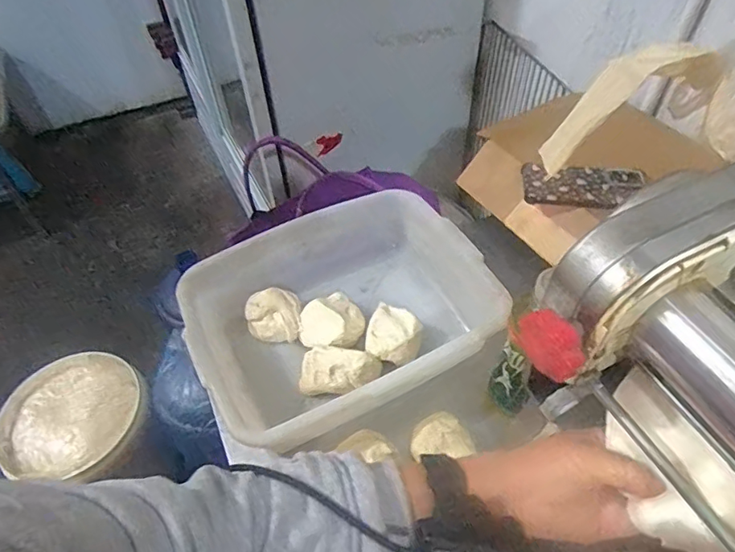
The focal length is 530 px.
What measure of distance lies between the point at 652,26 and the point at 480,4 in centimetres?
41.5

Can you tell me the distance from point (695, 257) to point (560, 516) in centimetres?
20.3

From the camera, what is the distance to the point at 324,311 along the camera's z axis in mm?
672

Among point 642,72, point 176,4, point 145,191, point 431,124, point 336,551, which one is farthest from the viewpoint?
point 145,191

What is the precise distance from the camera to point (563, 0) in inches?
39.56

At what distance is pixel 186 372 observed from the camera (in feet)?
3.70

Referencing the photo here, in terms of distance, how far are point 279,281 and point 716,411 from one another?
0.53 meters

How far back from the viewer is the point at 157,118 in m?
2.25

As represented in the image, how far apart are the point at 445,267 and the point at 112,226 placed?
1.80 m

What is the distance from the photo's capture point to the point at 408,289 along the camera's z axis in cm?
72.9

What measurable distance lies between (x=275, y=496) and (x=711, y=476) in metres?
0.28

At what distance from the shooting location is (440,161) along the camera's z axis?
146.1cm

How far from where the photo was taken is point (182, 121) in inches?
88.43

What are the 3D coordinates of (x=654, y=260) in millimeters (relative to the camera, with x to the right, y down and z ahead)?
(165, -9, 303)

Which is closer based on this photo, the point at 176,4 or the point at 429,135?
the point at 429,135

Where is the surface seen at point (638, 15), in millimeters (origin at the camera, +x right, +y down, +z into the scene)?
(447, -428, 869)

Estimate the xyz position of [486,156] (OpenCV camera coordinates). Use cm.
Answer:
(18.4, -18.5, 81.9)

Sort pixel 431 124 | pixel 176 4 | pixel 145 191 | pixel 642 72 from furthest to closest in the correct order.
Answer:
1. pixel 145 191
2. pixel 176 4
3. pixel 431 124
4. pixel 642 72

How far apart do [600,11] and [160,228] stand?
1.83 meters

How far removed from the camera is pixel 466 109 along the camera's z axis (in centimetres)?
138.5

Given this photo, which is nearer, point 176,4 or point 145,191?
point 176,4

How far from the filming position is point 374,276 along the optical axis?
0.75 meters

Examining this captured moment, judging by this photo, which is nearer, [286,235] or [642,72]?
[642,72]
